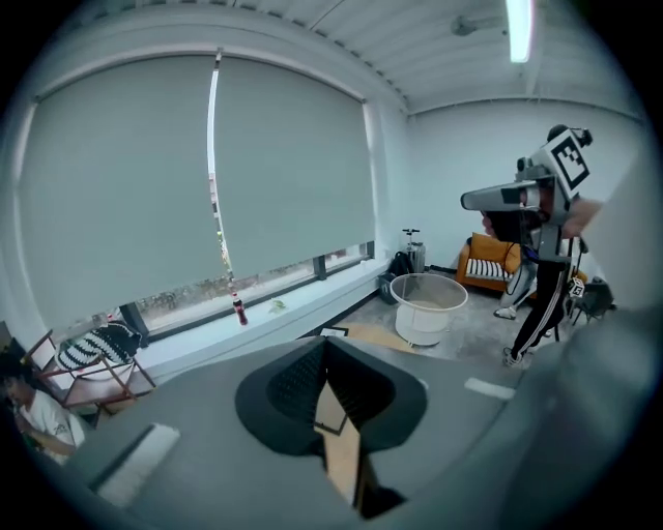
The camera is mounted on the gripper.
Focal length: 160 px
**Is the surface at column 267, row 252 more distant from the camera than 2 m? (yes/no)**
no

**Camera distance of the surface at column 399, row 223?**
2.12 m

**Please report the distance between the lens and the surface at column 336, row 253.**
1.98 m

